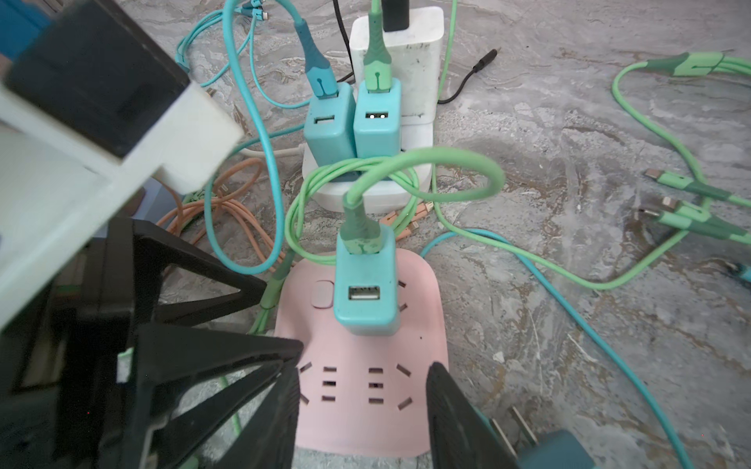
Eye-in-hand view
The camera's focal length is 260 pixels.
If a depth map placed the white adapter @ <406, 61> at the distance where the teal USB plug @ <366, 292> really is, would the mapped distance for the white adapter @ <406, 61> be too low or too high? too low
If the picture loses rows of pixels from its bottom, does the pink power strip @ <366, 405> outlast the white adapter @ <406, 61>? no
